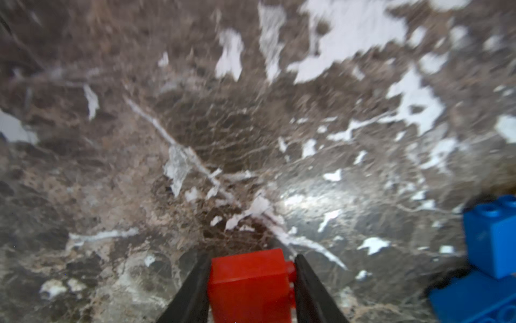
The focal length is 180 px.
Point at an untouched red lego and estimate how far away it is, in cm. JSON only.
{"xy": [250, 295], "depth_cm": 8.0}
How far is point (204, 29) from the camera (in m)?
0.098
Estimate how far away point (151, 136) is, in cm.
10.5
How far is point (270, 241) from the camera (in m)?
0.120
